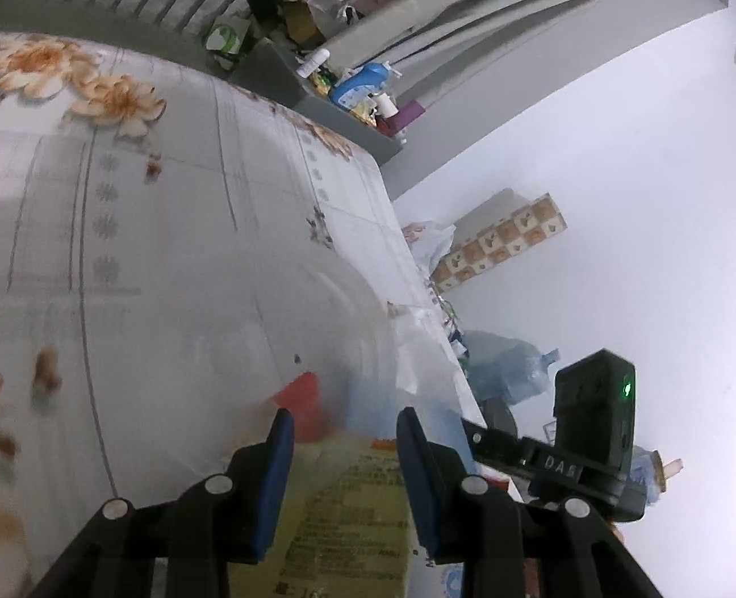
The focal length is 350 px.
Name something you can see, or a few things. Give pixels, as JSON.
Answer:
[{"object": "yellow packet", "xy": [334, 545]}]

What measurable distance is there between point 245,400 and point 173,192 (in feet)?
0.42

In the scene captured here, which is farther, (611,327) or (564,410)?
(611,327)

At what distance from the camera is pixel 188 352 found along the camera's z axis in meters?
0.14

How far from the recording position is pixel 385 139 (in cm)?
112.5

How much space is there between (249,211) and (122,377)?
5.70 inches

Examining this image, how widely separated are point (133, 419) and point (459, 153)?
1.34 m

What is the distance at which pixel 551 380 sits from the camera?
1.50 metres

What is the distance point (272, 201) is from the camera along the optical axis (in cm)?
24.8

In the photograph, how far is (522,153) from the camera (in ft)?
4.45

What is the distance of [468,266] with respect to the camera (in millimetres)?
1624

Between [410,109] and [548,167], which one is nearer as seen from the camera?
[410,109]

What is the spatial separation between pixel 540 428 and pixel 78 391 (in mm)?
1842

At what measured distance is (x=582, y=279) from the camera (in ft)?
4.75

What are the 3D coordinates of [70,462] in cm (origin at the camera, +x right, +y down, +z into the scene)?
(-10.1, 5.3, 7.7)

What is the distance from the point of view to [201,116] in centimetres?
22.6

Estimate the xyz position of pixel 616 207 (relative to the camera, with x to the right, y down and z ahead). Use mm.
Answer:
(1215, -482, 1360)

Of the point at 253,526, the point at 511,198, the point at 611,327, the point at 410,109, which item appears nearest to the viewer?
the point at 253,526
